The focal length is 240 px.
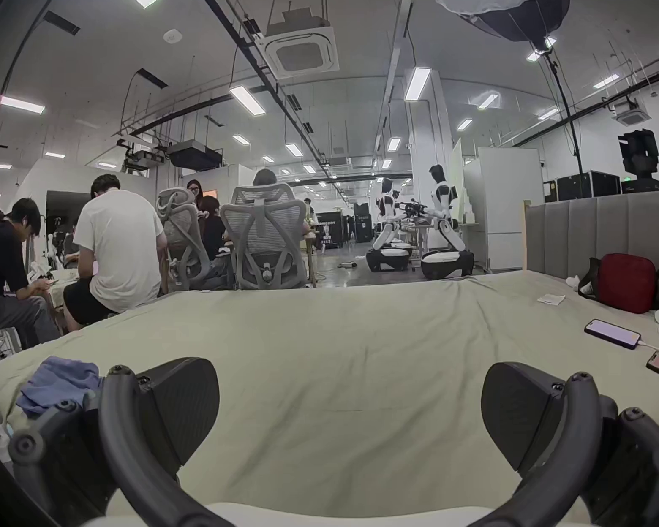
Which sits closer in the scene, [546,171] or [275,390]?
[275,390]

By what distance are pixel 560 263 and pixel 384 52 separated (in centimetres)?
552.6

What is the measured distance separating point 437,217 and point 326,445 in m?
3.050

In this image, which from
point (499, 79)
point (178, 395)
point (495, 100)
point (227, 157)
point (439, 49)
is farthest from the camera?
point (227, 157)

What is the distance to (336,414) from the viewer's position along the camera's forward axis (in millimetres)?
321

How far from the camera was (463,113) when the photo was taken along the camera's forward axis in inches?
204.11

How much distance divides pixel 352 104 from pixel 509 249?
18.936 feet

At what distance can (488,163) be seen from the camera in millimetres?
2527

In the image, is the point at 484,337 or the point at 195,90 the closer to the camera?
the point at 484,337

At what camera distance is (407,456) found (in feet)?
0.723

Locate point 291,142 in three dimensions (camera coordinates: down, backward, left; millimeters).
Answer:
(-3808, -6951, 1277)

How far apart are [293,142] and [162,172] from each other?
4.301 meters

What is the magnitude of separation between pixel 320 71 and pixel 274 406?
160.14 inches

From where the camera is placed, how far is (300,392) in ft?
1.259

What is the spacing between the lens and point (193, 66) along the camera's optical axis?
3583mm

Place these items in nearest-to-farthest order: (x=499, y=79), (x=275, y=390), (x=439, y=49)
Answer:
(x=275, y=390) < (x=439, y=49) < (x=499, y=79)

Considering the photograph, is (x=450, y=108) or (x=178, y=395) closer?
(x=178, y=395)

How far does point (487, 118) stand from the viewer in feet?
17.022

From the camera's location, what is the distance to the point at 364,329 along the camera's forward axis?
0.634 m

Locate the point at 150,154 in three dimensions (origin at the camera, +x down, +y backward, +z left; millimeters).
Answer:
(-3043, -5327, 5344)

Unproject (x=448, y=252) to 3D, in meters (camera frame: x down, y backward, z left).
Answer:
(-0.128, -2.894, -1.561)

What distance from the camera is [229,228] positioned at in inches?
53.68

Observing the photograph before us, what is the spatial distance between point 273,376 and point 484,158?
341.4 cm
